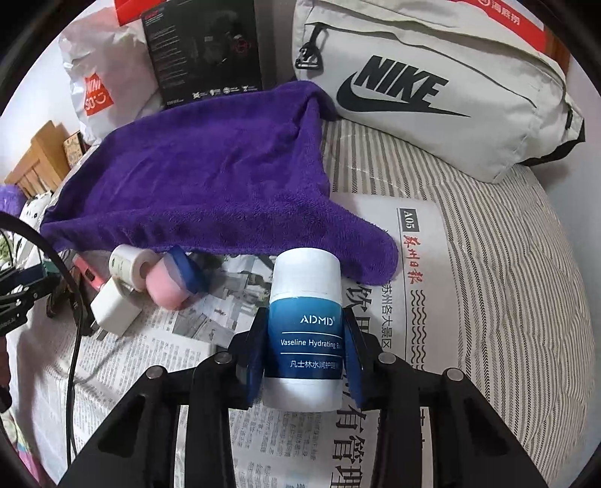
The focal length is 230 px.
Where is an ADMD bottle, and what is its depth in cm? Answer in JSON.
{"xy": [305, 348], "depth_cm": 8.3}
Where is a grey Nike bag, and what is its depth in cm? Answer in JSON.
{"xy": [412, 95], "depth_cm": 17.1}
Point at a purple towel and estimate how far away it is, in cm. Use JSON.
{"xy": [226, 175], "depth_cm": 18.9}
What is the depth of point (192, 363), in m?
0.11
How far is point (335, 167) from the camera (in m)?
0.20
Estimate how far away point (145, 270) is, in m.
0.13
